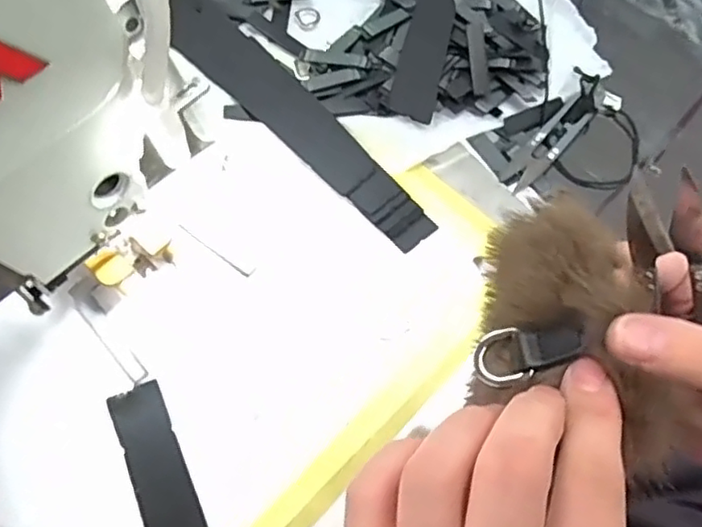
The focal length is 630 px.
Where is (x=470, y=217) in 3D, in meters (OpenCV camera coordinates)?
(0.078, -0.030, 0.412)

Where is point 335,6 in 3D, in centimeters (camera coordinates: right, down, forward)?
(-1.1, -19.5, 48.9)

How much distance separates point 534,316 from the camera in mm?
190

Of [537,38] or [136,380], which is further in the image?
[537,38]

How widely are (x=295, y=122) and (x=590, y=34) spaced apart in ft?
0.757

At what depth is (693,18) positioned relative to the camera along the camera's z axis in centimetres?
55.1

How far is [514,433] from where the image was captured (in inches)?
5.76

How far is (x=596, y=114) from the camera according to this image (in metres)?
0.436

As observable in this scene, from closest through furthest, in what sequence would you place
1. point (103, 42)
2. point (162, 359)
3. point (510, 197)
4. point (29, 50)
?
point (29, 50), point (103, 42), point (162, 359), point (510, 197)

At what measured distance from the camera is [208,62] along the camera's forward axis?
45.9cm

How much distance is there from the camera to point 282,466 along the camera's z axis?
343mm

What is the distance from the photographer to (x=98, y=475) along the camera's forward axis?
344 mm

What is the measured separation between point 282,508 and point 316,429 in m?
0.044

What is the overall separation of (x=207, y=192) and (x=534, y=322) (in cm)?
27.7

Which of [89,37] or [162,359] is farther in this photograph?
[162,359]

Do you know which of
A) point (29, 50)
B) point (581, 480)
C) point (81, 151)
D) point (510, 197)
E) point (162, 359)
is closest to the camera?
point (581, 480)

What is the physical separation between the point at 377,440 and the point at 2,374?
218 millimetres

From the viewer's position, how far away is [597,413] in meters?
0.166

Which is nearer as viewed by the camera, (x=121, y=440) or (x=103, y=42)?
(x=103, y=42)

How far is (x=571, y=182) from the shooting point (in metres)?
0.423

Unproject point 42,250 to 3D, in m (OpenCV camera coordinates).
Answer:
(-0.138, -0.006, 0.292)

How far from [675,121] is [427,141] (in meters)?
0.182

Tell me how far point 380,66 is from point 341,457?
265 mm
